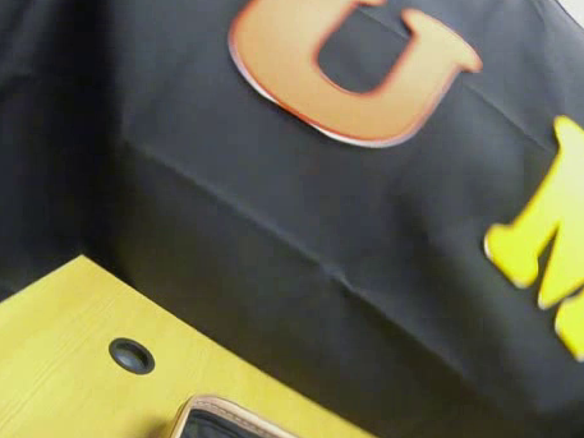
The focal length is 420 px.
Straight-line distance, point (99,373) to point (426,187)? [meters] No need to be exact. 0.47 meters
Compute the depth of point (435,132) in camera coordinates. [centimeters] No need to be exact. 53 centimeters
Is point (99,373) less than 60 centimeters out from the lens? Yes
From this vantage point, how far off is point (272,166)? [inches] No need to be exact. 20 inches
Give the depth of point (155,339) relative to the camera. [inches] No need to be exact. 17 inches
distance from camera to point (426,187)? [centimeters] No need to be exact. 53 centimeters
